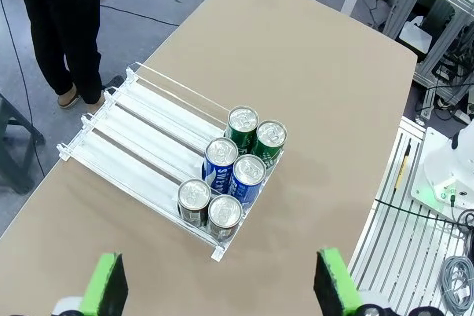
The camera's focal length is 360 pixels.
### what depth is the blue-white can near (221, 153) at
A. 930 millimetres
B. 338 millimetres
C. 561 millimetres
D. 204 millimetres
C

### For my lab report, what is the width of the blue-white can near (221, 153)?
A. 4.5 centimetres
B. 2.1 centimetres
A

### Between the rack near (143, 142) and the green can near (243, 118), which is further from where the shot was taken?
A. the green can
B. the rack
B

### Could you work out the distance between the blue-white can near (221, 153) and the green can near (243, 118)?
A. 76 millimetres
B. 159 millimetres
A

